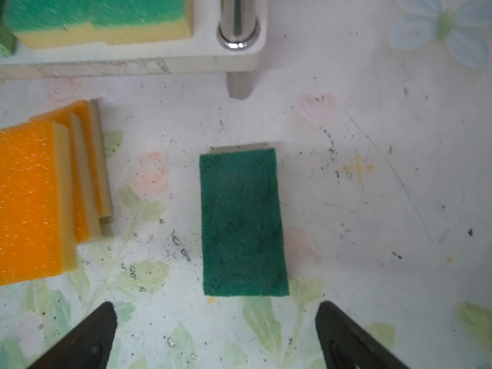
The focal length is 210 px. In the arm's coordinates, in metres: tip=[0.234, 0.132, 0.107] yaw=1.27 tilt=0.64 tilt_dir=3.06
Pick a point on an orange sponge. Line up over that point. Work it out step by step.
Orange sponge: at (24, 242)
Spot straight below the gripper: (229, 274)
Offset right in the picture ≈ -0.148 m
Offset up in the picture ≈ 0.026 m
Picture right, in the arm's axes = (cos(yaw), sin(yaw)) = (cos(1.27), sin(1.27)) = (0.296, 0.955)
Picture up, in the arm's axes = (-sin(yaw), cos(yaw)) = (-0.955, 0.296)
Move = offset right * picture right + offset up * picture up = -0.148 * (0.296, 0.955) + 0.026 * (-0.955, 0.296) = (-0.069, -0.134) m
New position = tip + move = (0.234, 0.132) + (-0.069, -0.134) = (0.165, -0.002) m
Distance to move = sqrt((-0.069)^2 + (-0.134)^2) = 0.151 m
Lined up already (within 0.02 m)? 0.151 >= 0.02, so no
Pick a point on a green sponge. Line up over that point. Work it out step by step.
Green sponge: at (241, 218)
Spot straight below the gripper: (229, 274)
Offset right in the picture ≈ 0.011 m
Offset up in the picture ≈ 0.043 m
Picture right, in the arm's axes = (cos(yaw), sin(yaw)) = (cos(1.27), sin(1.27)) = (0.296, 0.955)
Picture up, in the arm's axes = (-sin(yaw), cos(yaw)) = (-0.955, 0.296)
Move = offset right * picture right + offset up * picture up = 0.011 * (0.296, 0.955) + 0.043 * (-0.955, 0.296) = (-0.038, 0.023) m
New position = tip + move = (0.234, 0.132) + (-0.038, 0.023) = (0.196, 0.155) m
Distance to move = sqrt((-0.038)^2 + 0.023^2) = 0.044 m
Lined up already (within 0.02 m)? 0.044 >= 0.02, so no
